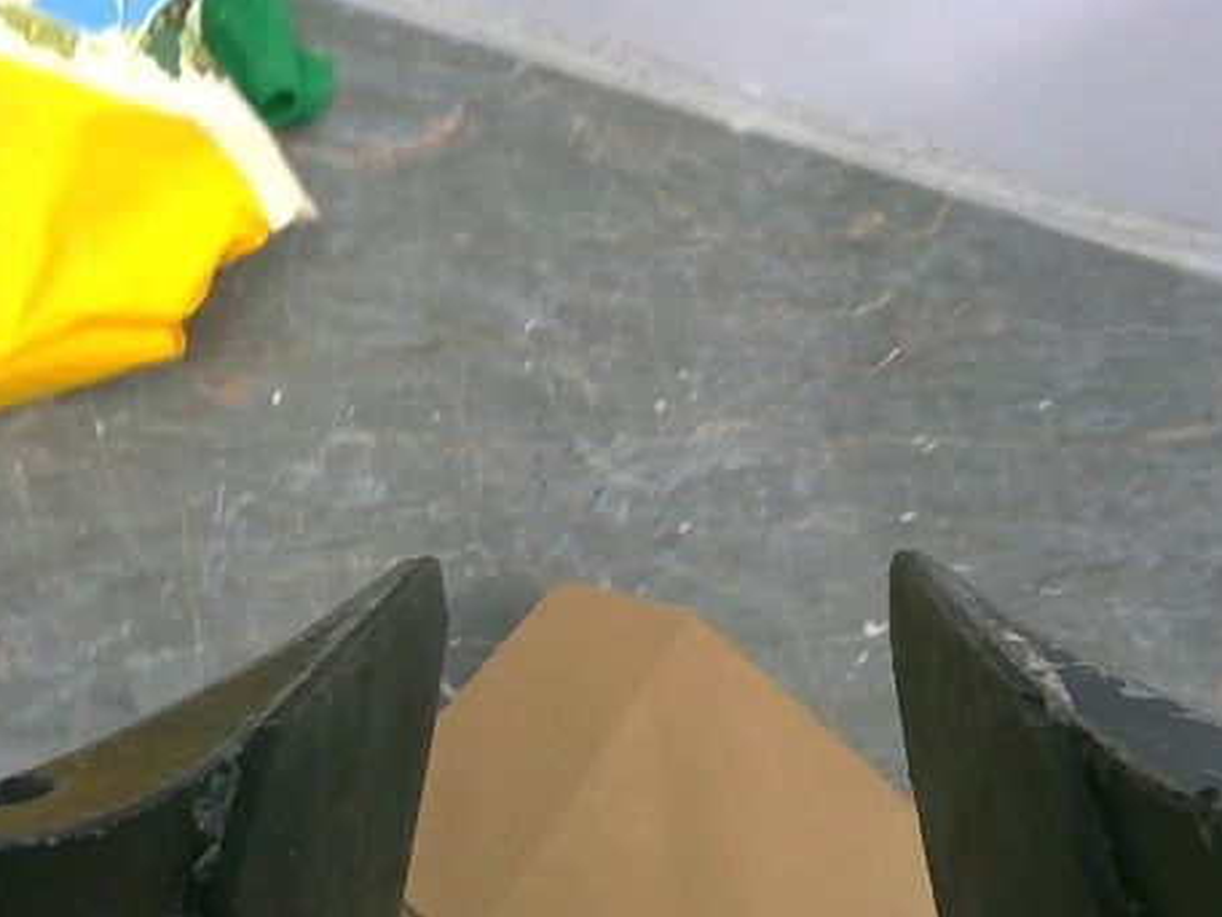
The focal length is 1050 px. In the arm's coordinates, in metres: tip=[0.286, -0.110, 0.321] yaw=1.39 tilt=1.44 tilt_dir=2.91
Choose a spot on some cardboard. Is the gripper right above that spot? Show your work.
Cardboard: pixel (668, 883)
Going straight down, the gripper lands at: (352, 893)
Gap right in the picture ≈ 0.087 m
Gap up in the picture ≈ -0.007 m
Picture right, in the arm's axes = (cos(yaw), sin(yaw)) = (cos(1.39), sin(1.39)) = (0.180, 0.984)
Picture up, in the arm's axes = (-sin(yaw), cos(yaw)) = (-0.984, 0.180)
Move = gap right × picture right + gap up × picture up = 0.087 × (0.180, 0.984) + (-0.007) × (-0.984, 0.180) = (0.023, 0.084) m
Goal = tip + move = (0.286, -0.110) + (0.023, 0.084) = (0.309, -0.026) m
Distance to move = √(0.023² + 0.084²) = 0.087 m
Lined up (within 0.02 m)? 0.087 ≥ 0.02, so no
